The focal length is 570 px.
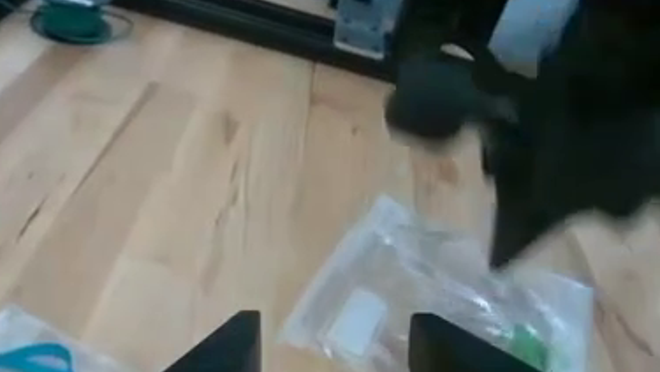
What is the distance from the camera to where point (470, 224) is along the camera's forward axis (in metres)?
0.424

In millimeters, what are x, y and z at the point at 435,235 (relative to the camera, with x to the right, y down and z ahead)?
(72, 35, 399)

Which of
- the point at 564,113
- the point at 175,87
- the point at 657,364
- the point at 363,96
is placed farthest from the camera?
the point at 363,96

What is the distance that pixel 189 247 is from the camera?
0.321 m

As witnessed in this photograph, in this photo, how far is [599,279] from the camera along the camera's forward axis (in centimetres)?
41.4

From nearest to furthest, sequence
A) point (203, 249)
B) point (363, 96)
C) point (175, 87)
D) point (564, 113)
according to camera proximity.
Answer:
point (564, 113) < point (203, 249) < point (175, 87) < point (363, 96)

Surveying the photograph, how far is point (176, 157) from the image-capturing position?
38.7 centimetres

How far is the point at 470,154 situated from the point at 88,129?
31.4cm

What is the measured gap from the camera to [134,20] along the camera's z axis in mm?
540

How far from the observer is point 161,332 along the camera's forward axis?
0.881 feet

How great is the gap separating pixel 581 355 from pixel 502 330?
0.167 ft

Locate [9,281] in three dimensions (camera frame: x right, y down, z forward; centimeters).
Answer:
(-15.8, 4.6, 26.6)

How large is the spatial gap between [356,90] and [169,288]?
311mm

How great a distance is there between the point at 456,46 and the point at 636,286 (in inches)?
11.06

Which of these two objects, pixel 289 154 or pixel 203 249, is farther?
pixel 289 154

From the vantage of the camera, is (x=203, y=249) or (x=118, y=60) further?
(x=118, y=60)

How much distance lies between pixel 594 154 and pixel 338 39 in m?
0.363

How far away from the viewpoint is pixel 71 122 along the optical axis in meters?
0.386

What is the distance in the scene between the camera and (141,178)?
359 millimetres

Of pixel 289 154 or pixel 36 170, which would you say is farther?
pixel 289 154

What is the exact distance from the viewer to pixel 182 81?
47.1 centimetres

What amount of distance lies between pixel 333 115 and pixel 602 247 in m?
0.238

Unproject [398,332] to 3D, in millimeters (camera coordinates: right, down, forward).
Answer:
(38, 81, 315)
